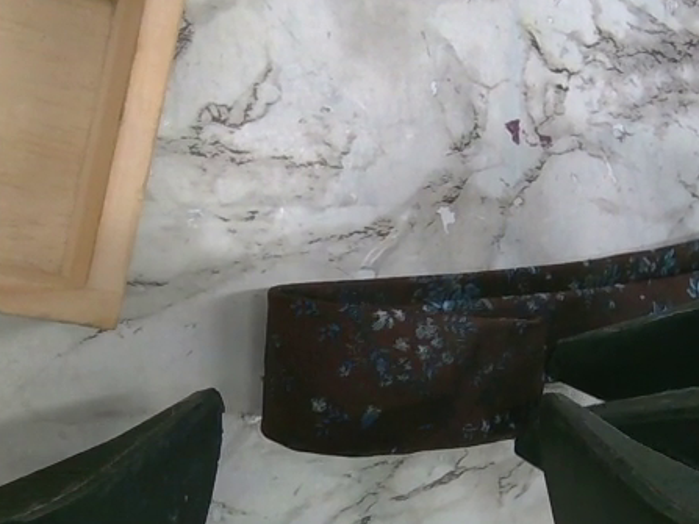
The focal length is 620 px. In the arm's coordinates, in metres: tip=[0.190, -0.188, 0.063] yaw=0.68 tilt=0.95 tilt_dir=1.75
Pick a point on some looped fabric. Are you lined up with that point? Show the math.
Looped fabric: at (407, 363)
Spot straight below the gripper: (364, 401)
Gap right in the picture ≈ 0.010 m
Gap up in the picture ≈ 0.009 m
Picture right, in the arm's axes = (cos(yaw), sin(yaw)) = (cos(0.68), sin(0.68)) = (0.778, 0.629)
Picture up, in the arm's axes = (-sin(yaw), cos(yaw)) = (-0.629, 0.778)
Move = gap right × picture right + gap up × picture up = 0.010 × (0.778, 0.629) + 0.009 × (-0.629, 0.778) = (0.002, 0.013) m
Goal = tip + move = (0.190, -0.188) + (0.002, 0.013) = (0.192, -0.175) m
Length of the move = √(0.002² + 0.013²) = 0.013 m
Lined up (within 0.02 m)? 0.013 < 0.02, so yes
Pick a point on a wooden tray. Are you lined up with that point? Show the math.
Wooden tray: at (38, 46)
Spot straight below the gripper: (364, 401)
Gap right in the picture ≈ -0.066 m
Gap up in the picture ≈ 0.085 m
Picture right, in the arm's axes = (cos(yaw), sin(yaw)) = (cos(0.68), sin(0.68)) = (0.778, 0.629)
Picture up, in the arm's axes = (-sin(yaw), cos(yaw)) = (-0.629, 0.778)
Move = gap right × picture right + gap up × picture up = -0.066 × (0.778, 0.629) + 0.085 × (-0.629, 0.778) = (-0.105, 0.025) m
Goal = tip + move = (0.190, -0.188) + (-0.105, 0.025) = (0.085, -0.163) m
Length of the move = √((-0.105)² + 0.025²) = 0.108 m
Lined up (within 0.02 m)? 0.108 ≥ 0.02, so no
